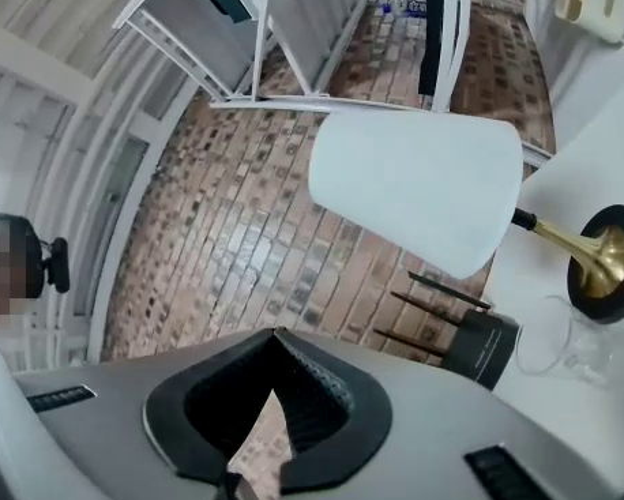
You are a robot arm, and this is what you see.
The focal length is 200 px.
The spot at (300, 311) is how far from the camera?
72.5 cm
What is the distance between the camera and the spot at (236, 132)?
92.6 cm
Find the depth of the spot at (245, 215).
84.3 cm
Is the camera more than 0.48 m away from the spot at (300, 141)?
yes
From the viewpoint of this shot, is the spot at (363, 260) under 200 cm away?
yes
